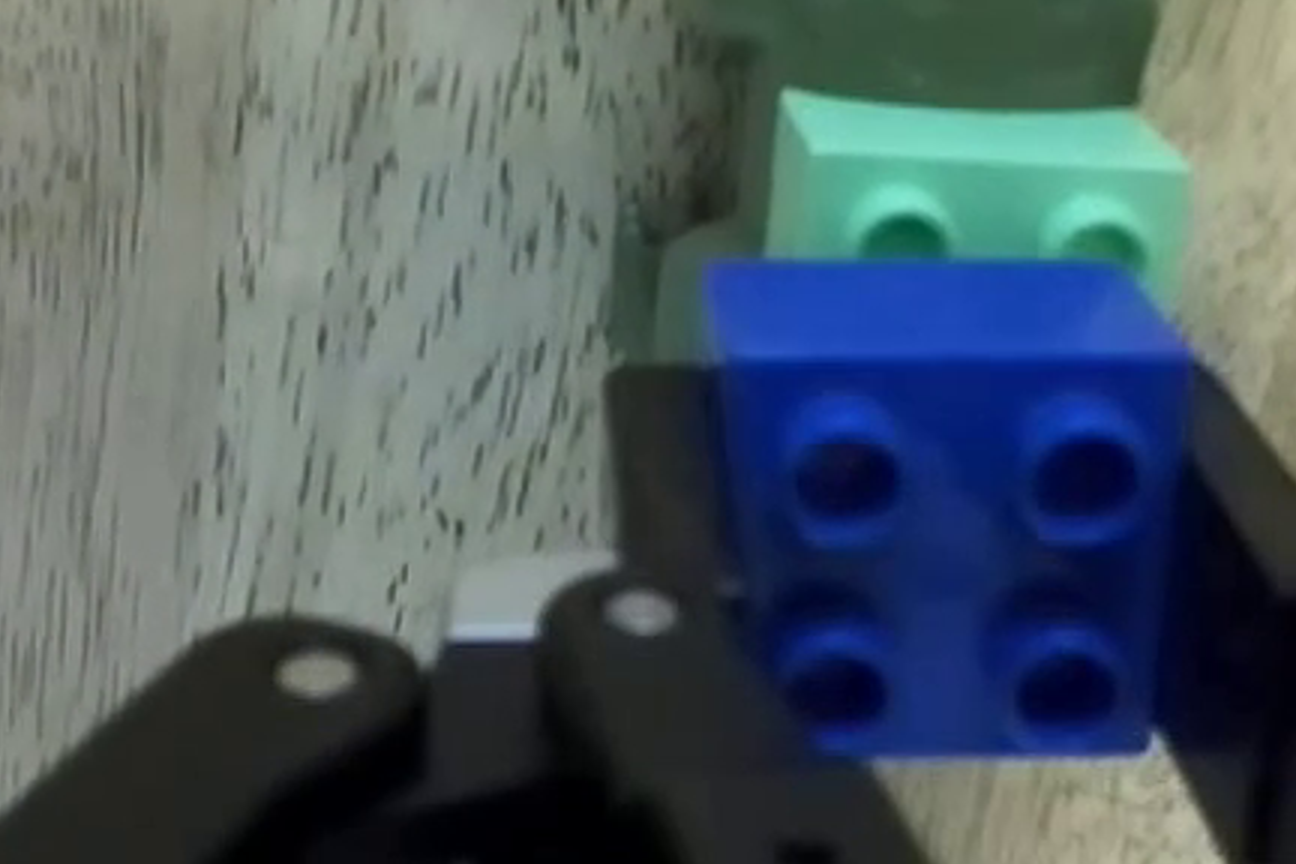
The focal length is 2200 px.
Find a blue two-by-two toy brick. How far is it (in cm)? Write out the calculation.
Location: (955, 397)
Edges: (949, 262), (949, 754)
Size in the image = 754 - 262 = 492 px
True size ≈ 3.5 cm
Depth = focal length × true size / size in the image = 2200 × 3.5 / 492 = 15.7 cm
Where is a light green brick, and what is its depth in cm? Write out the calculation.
Location: (904, 178)
Edges: (775, 161), (1186, 211)
Size in the image = √((1186 - 775)² + (211 - 161)²) = 414 px
True size ≈ 3.4 cm
Depth = focal length × true size / size in the image = 2200 × 3.4 / 414 = 18.1 cm
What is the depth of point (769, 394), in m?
0.148
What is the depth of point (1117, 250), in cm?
18.1
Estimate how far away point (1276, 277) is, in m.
0.266
